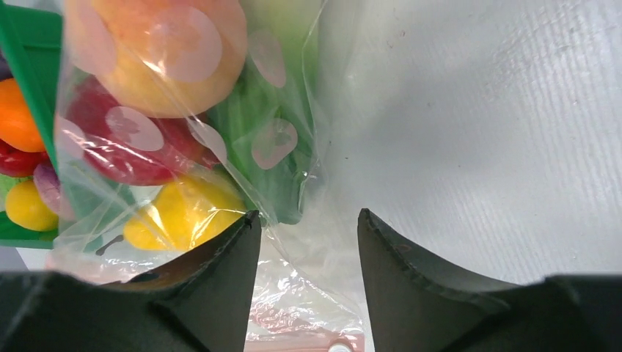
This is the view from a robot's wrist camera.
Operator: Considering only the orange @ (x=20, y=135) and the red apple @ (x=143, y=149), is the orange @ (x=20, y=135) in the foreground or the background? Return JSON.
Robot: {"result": "the background"}
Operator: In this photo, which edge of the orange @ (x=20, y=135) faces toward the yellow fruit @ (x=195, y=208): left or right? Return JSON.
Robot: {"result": "right"}
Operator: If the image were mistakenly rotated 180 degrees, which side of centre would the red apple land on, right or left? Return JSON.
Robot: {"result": "right"}
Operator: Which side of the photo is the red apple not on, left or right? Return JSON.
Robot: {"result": "right"}
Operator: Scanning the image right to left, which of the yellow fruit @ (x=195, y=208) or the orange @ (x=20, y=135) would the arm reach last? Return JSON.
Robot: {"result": "the orange"}
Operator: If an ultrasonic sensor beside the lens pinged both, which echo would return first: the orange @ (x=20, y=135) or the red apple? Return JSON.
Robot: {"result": "the red apple"}
